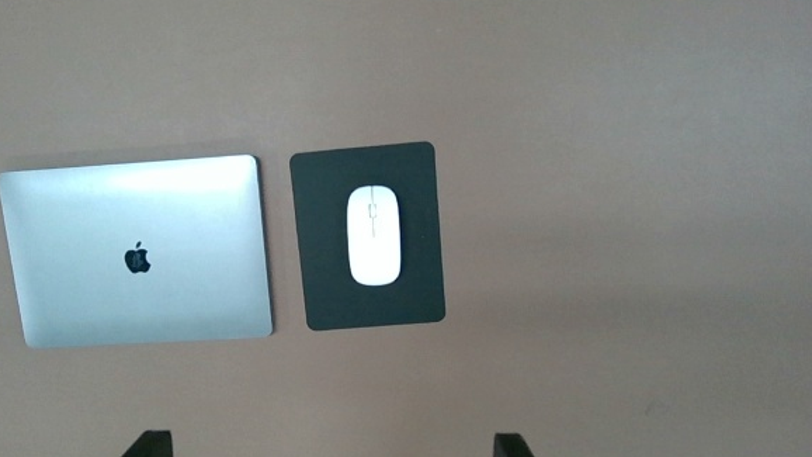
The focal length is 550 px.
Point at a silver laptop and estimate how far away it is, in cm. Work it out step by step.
Position in the image: (142, 252)
Opposite edges: (11, 263), (264, 245)
Apparent size = sqrt((264 - 11)^2 + (263 - 245)^2) = 254 px
True size: about 30.3 cm
Depth = focal length * true size / apparent size = 550 * 30.3 / 254 = 65.6 cm
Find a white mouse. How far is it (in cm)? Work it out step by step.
Position in the image: (372, 210)
Opposite edges: (370, 185), (377, 284)
Apparent size = sqrt((377 - 370)^2 + (284 - 185)^2) = 99 px
True size: about 11.3 cm
Depth = focal length * true size / apparent size = 550 * 11.3 / 99 = 62.8 cm
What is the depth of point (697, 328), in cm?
63.5
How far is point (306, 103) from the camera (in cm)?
60.7
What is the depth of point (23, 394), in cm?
67.1
